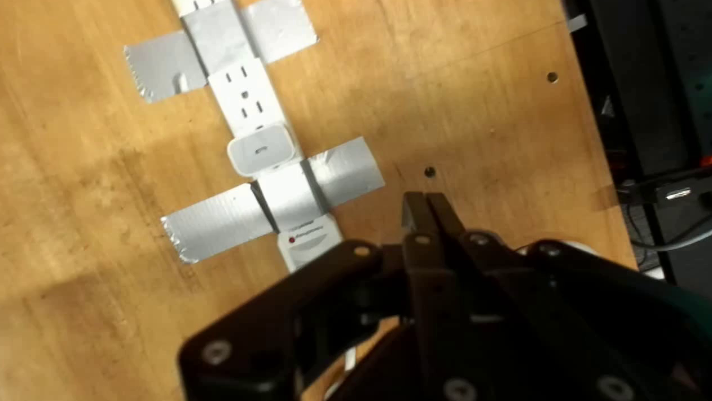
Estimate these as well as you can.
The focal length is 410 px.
(1) From this vantage point, how far off is the surface at 615,199?
Solution: 37.1 centimetres.
(2) So is the surface at 41,188 further from the camera than 50 centimetres, would you say?
Solution: No.
(3) how far apart the surface at 421,45 and the surface at 432,171
Solution: 10.6 centimetres.
(4) What's the camera's distance to the surface at 346,77?
Solution: 34.9 centimetres.
(5) Find the distance between the surface at 421,45 and the camera.
Solution: 34.8 centimetres.
